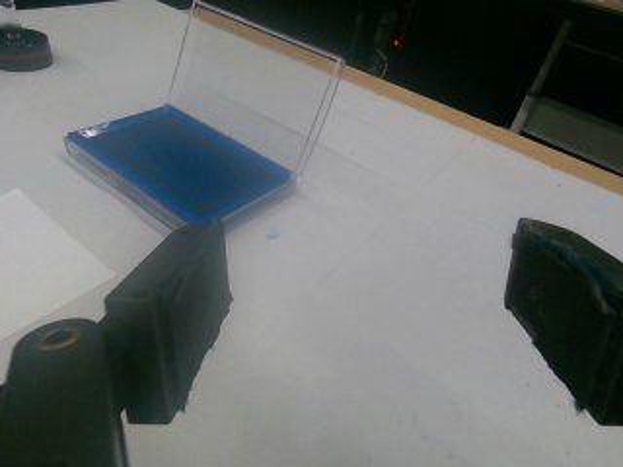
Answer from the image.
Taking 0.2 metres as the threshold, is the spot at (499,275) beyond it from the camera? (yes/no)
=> Yes.
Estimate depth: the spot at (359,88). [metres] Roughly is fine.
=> About 0.48 metres.
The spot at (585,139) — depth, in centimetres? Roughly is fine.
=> About 150 centimetres.
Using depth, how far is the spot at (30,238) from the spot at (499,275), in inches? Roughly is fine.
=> About 11 inches.
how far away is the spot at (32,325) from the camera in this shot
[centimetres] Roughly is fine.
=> About 20 centimetres.
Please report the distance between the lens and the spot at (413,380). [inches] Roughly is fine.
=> About 8 inches.
